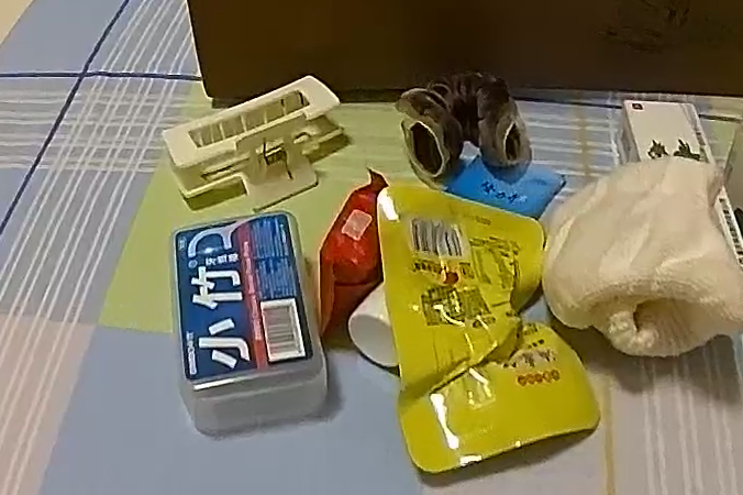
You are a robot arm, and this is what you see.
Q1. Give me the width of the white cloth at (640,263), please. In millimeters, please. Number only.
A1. 73

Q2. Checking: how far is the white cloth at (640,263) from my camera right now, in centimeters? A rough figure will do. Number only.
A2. 29

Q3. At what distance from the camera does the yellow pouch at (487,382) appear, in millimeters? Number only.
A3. 307

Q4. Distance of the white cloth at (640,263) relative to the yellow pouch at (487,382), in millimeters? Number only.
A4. 72

